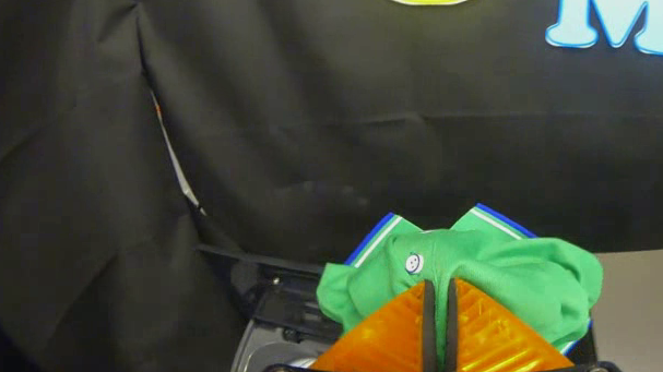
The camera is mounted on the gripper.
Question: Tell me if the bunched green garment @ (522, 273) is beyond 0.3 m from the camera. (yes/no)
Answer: no

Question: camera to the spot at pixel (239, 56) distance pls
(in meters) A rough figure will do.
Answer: 0.71 m

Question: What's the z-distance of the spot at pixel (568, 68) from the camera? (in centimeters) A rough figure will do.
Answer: 61 cm

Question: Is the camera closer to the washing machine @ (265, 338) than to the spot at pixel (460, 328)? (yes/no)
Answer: no

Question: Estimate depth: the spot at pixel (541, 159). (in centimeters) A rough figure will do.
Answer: 75 cm

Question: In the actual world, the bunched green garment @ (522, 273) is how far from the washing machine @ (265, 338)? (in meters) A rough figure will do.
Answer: 0.52 m

